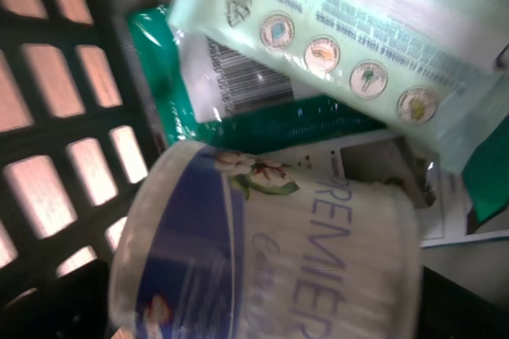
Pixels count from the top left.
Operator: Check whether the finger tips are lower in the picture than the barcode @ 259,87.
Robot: yes
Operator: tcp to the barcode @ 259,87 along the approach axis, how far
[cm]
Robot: 6.5
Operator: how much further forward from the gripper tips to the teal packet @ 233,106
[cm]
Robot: 6.6
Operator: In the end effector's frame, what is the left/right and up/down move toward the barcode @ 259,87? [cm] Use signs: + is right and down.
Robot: 0.4, -4.5
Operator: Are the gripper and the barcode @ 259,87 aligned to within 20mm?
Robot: no
